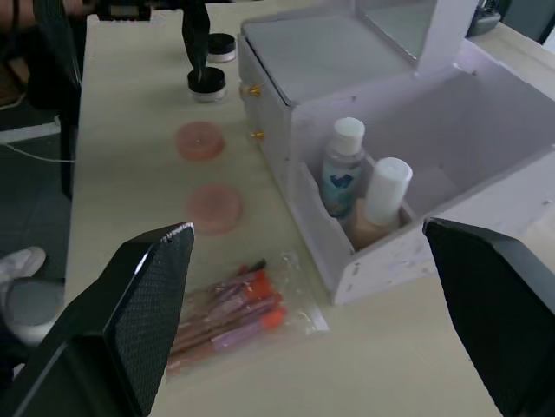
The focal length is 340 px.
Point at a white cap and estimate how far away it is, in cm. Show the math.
Location: (392, 175)
Edges: (375, 224), (397, 159)
Apparent size = √((397 − 375)² + (224 − 159)²) = 69 px
Actual size ≈ 4.8 cm
Depth = focal length × actual size / apparent size = 340 × 4.8 / 69 = 23.7 cm
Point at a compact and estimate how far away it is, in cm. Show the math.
Location: (206, 90)
Edges: (188, 84), (225, 84)
Apparent size = 225 − 188 = 37 px
Actual size ≈ 4.8 cm
Depth = focal length × actual size / apparent size = 340 × 4.8 / 37 = 44.1 cm
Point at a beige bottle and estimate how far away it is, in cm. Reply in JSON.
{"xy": [375, 219], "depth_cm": 24.0}
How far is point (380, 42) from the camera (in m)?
0.33
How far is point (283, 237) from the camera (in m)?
0.32
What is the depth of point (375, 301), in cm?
28.4
